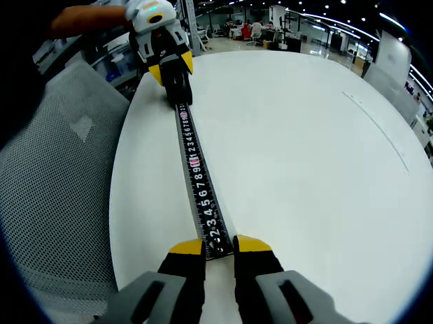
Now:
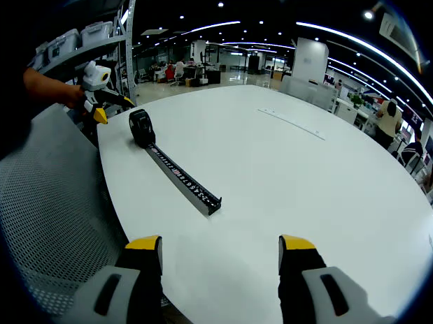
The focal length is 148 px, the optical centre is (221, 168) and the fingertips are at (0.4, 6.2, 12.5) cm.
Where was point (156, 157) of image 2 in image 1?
[180, 126]
